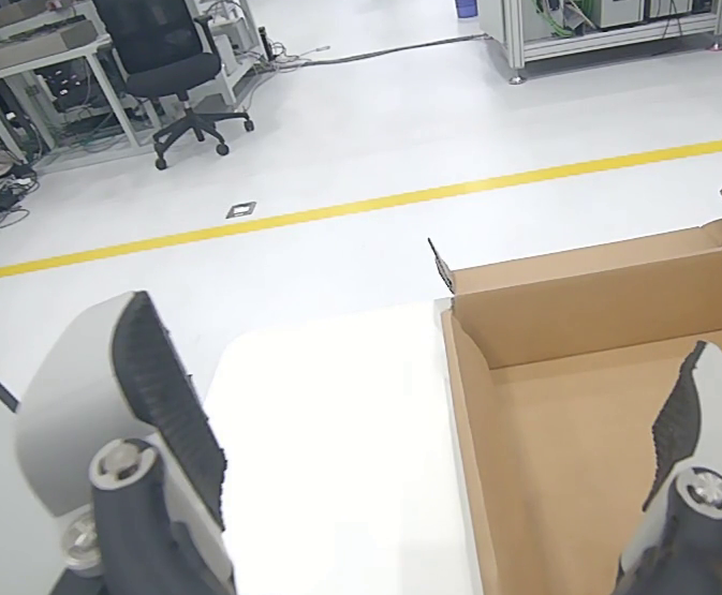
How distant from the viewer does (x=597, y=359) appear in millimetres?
373

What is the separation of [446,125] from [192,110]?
148.9 centimetres

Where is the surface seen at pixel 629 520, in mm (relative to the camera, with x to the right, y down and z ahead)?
(153, 128, 272)

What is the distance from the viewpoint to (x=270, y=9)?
5362 millimetres

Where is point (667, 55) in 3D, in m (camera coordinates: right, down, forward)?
(1.695, -1.355, 2.672)

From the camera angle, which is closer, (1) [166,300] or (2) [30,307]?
(1) [166,300]

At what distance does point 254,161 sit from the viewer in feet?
9.080

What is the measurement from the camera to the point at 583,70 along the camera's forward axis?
273.3cm

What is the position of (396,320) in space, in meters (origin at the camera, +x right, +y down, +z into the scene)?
(0.034, 0.021, 0.480)

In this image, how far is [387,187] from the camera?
7.317 ft

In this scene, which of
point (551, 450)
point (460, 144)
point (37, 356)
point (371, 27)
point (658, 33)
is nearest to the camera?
point (551, 450)

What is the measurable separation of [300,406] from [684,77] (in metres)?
2.886

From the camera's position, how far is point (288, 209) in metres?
2.283

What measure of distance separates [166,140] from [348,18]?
237.9 centimetres

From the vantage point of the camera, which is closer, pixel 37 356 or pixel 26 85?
pixel 37 356

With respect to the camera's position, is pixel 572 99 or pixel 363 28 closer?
pixel 572 99

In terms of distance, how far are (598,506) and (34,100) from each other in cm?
429.4

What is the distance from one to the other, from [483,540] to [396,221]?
5.975 ft

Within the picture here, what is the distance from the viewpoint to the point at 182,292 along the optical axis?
6.474ft

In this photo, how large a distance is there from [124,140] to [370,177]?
80.25 inches

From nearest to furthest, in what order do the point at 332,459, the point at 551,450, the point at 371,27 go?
the point at 551,450 < the point at 332,459 < the point at 371,27

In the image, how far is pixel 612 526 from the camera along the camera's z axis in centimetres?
27.2

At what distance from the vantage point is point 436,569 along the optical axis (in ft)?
0.978
